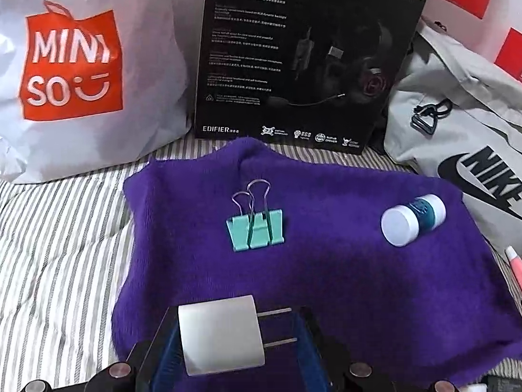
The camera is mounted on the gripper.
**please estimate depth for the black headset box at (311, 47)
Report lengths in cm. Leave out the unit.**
23

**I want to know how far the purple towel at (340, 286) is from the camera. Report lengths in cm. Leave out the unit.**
22

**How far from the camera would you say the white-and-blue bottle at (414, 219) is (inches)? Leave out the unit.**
9

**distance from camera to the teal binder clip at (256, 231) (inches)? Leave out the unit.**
9

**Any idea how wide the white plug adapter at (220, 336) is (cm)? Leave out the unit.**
3

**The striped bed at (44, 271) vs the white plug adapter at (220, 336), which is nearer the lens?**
white plug adapter

